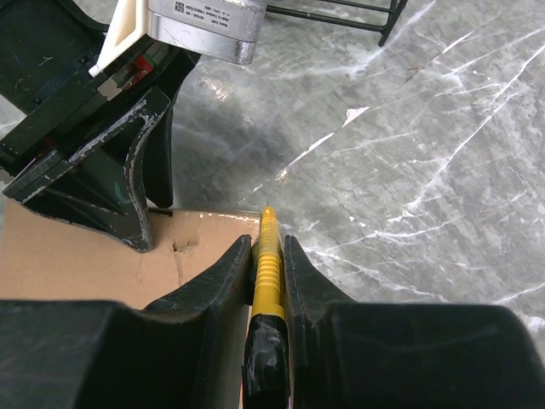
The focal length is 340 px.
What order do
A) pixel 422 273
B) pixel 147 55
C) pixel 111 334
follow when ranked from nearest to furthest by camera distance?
pixel 111 334
pixel 147 55
pixel 422 273

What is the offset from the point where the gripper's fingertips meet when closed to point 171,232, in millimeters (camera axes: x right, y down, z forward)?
(-68, 2, 79)

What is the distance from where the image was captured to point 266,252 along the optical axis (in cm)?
13.1

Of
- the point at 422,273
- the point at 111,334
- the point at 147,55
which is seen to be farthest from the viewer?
the point at 422,273

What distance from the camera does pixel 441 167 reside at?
28.8 cm

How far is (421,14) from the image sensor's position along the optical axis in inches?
11.59

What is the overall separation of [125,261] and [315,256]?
0.148m

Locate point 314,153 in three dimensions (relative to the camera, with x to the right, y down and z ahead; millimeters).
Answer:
(31, -42, 291)

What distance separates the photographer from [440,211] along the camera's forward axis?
28.6cm

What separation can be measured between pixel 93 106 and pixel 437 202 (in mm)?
262

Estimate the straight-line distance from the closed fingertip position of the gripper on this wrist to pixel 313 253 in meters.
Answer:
0.144

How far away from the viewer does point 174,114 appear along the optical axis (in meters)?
0.295

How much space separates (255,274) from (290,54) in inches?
9.23

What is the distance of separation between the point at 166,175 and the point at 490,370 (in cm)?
23.0

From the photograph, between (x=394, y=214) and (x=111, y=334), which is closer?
(x=111, y=334)

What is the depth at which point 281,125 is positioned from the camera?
29.3cm

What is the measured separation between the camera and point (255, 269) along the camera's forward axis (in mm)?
125

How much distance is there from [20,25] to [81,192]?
81mm

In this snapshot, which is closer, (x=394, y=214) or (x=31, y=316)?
(x=31, y=316)

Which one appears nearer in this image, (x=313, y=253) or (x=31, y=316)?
(x=31, y=316)

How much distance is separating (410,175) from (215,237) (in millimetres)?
174

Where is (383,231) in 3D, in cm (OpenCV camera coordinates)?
(9.0, 2.5, 28.6)

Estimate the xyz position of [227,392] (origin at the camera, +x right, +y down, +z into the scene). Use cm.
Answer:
(-1.2, 4.5, 7.9)

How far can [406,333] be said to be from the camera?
32 millimetres

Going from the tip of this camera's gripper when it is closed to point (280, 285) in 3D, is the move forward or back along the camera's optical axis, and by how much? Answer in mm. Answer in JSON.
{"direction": "back", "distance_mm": 40}

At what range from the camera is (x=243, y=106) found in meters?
0.295

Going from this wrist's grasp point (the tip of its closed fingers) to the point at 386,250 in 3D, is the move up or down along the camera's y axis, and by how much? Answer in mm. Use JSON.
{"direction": "down", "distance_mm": 23}
